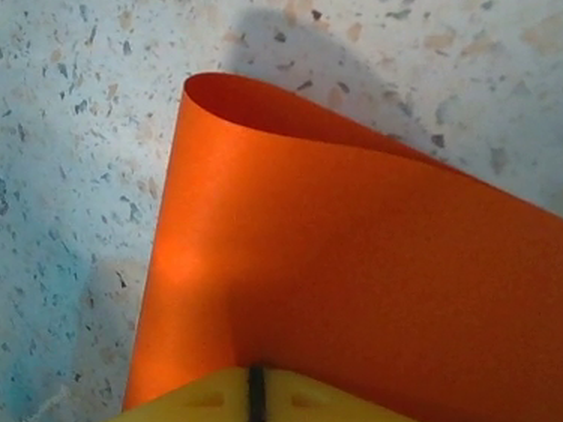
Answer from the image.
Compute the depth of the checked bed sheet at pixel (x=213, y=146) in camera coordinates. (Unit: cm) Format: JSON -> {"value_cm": null}
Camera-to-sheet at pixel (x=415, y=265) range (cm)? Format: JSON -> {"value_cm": 7.3}
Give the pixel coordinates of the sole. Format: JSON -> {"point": null}
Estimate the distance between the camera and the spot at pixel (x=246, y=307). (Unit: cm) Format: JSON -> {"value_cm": 8.6}
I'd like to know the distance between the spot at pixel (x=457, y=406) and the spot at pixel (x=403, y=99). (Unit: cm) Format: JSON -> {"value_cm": 3.8}
